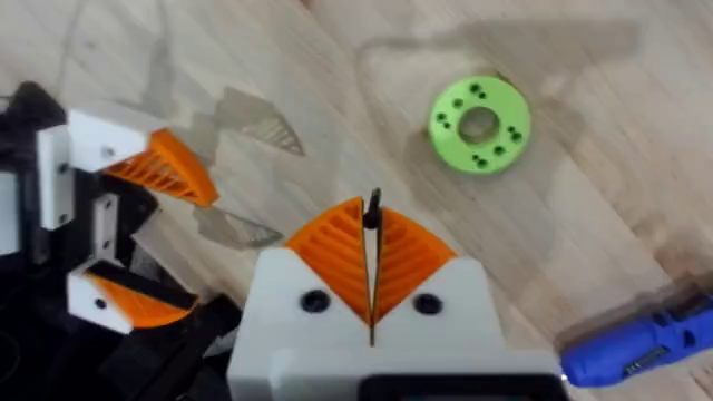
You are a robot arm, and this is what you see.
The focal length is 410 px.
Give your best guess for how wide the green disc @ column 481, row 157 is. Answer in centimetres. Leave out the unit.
8.8

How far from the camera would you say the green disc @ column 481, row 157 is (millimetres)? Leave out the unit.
380

